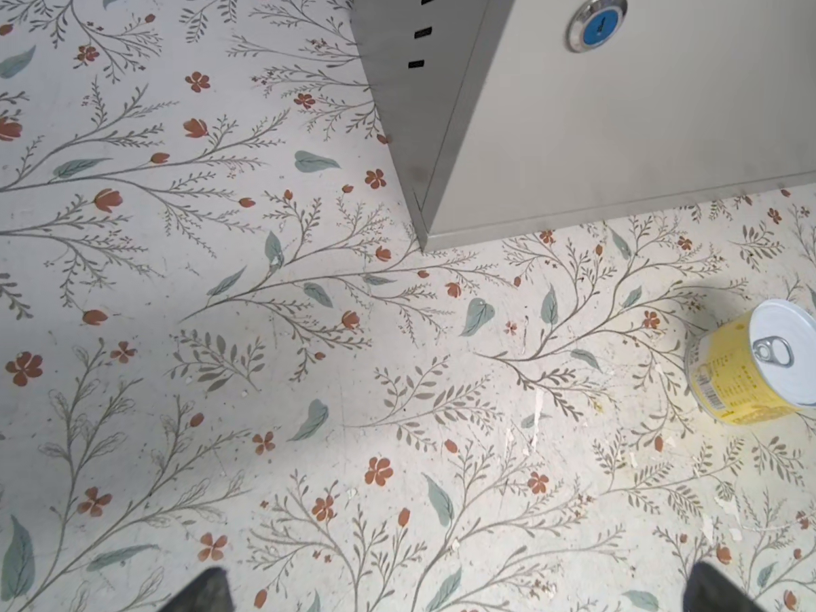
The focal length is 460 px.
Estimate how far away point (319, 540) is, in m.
0.257
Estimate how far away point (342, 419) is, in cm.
28.2
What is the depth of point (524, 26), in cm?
18.8
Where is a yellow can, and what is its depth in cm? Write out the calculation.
Position in the image: (760, 367)
Edge pixels: (746, 314), (776, 417)
Span in pixels = sqrt((776 - 746)**2 + (417 - 314)**2) = 107 px
True span ~ 7.1 cm
Distance from the camera = focal length * true span / span in pixels = 460 * 7.1 / 107 = 30.5 cm
